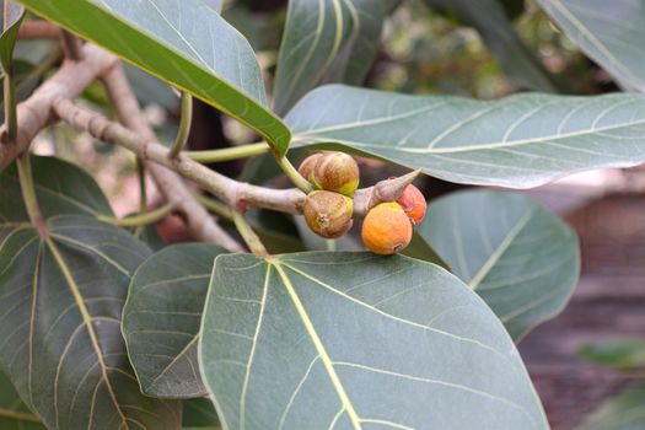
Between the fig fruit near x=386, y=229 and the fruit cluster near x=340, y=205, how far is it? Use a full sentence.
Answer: The distance of the fruit cluster near x=340, y=205 from the fig fruit near x=386, y=229 is about 1.6 cm.
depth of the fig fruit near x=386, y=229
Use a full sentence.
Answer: From the lens, the fig fruit near x=386, y=229 is about 35.0 cm away.
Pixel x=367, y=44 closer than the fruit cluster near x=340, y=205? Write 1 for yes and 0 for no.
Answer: 0
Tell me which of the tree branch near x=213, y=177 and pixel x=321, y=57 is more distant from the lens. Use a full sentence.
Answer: For the tree branch near x=213, y=177 versus pixel x=321, y=57, the deeper object is pixel x=321, y=57.
